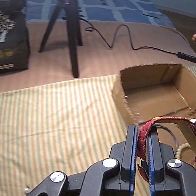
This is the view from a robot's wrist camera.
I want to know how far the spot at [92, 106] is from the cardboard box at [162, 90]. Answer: Close to 161 mm.
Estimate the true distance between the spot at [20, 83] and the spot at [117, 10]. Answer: Around 507 mm.
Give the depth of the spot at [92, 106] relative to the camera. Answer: 312 mm.
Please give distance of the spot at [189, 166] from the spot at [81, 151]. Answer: It's about 208 mm.
